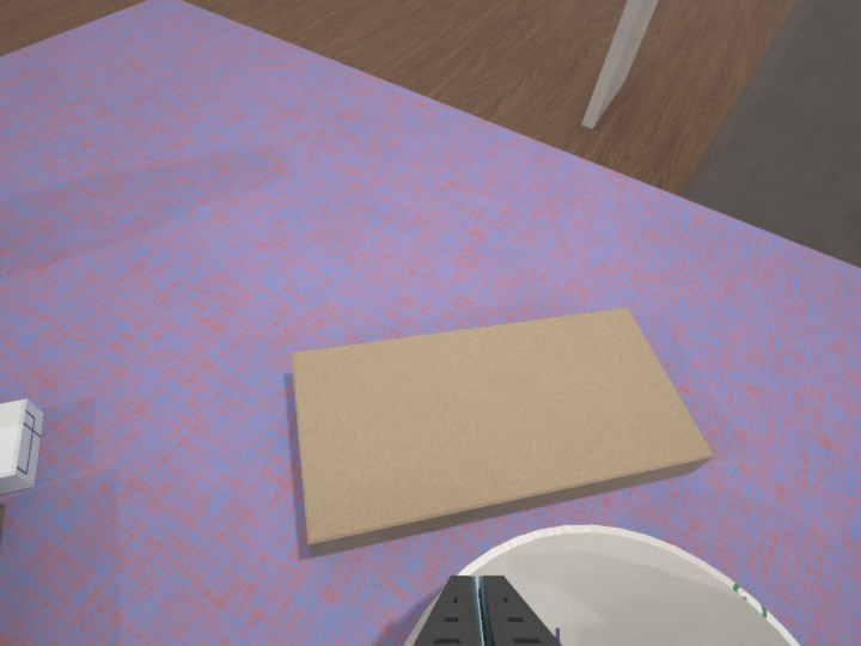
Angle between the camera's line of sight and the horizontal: 53°
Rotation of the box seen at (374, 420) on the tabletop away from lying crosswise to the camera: 13°
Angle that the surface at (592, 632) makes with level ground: 59°
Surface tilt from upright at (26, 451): 0°
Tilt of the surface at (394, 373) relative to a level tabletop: 0°
